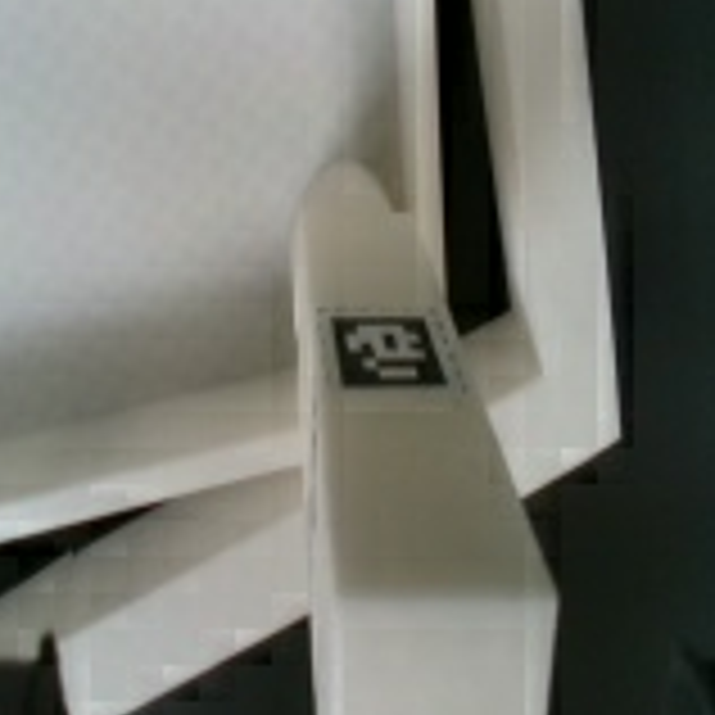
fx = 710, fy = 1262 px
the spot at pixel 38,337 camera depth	8 inches.
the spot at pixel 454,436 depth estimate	5 inches.
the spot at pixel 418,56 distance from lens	8 inches.
